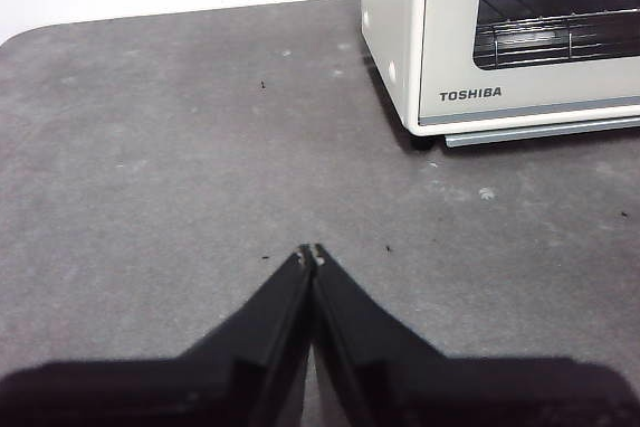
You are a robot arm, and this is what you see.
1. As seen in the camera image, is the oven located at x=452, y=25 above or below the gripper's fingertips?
above
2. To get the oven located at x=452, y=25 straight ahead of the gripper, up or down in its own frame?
up
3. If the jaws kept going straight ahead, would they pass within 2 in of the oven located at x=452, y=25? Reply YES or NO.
NO
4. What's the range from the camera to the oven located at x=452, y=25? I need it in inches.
12.2 in
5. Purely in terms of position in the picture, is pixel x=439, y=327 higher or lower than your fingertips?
lower
